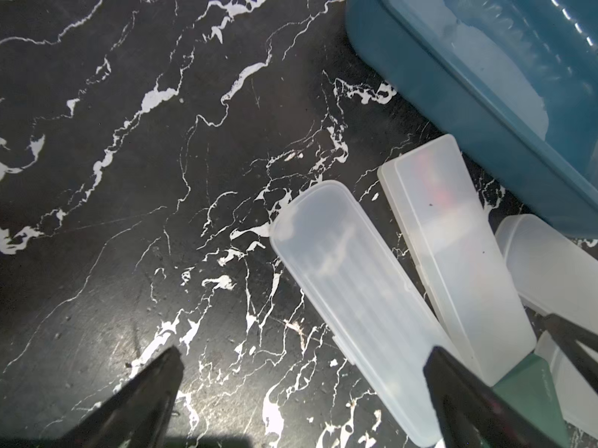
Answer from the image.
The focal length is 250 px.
The blue box at x=499, y=135: less than 10 centimeters from camera? Answer in JSON.
=> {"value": false}
